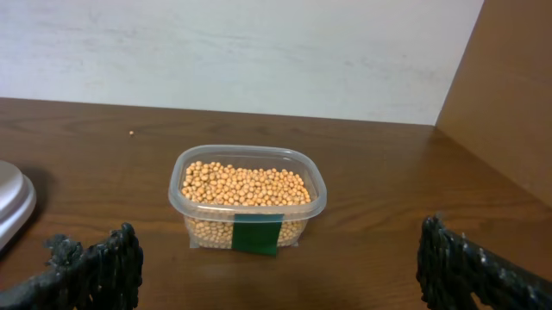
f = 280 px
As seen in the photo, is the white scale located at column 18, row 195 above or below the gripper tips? above
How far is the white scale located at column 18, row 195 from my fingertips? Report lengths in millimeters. 318
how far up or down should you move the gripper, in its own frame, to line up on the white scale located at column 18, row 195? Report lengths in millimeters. down by 84
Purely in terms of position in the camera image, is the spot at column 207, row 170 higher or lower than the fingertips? higher
